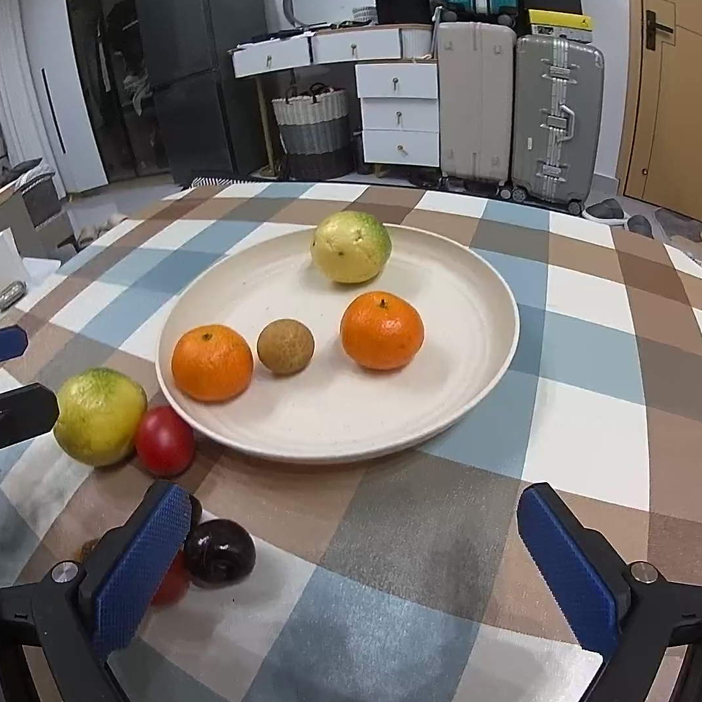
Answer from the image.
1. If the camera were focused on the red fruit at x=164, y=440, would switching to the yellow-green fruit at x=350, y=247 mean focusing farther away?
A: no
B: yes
B
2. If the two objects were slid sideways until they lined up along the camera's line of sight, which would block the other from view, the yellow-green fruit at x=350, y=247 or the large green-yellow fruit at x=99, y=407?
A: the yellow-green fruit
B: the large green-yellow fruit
B
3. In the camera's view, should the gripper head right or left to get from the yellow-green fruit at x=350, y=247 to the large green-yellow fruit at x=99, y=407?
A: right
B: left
B
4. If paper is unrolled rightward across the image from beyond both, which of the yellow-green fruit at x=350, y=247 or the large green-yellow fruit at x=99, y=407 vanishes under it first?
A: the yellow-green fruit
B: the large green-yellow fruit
B
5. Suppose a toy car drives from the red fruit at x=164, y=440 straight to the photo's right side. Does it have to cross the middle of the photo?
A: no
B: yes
B
